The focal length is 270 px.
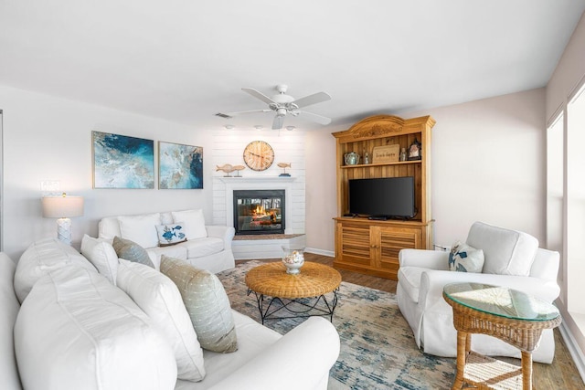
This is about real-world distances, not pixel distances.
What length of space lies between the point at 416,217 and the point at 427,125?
1.33 metres

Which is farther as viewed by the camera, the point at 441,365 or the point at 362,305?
the point at 362,305

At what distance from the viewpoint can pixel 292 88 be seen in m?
3.15

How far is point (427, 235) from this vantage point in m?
3.68

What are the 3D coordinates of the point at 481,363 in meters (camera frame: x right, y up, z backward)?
(1.27, -1.14, -1.84)

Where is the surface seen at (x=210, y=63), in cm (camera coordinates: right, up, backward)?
(-77, 124, -256)

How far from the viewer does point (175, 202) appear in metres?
4.78

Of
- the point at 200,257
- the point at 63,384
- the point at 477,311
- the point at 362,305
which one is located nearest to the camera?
the point at 63,384

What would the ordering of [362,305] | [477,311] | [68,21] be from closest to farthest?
[477,311]
[68,21]
[362,305]

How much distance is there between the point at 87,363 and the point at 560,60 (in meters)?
3.88

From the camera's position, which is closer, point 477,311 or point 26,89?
point 477,311

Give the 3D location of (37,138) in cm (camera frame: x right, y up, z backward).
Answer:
(-311, 69, -332)

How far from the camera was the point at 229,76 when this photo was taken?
284 cm

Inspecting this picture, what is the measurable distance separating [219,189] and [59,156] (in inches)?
96.8

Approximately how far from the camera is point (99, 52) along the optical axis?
7.76ft

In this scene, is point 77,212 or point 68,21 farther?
point 77,212

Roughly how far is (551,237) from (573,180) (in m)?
1.21

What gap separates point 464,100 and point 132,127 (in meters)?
4.79

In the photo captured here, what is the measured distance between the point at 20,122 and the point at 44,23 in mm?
1930

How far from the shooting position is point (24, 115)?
323 cm

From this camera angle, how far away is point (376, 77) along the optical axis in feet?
9.52

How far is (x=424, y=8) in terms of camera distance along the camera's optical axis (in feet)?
6.00

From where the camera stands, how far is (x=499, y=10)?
186 cm
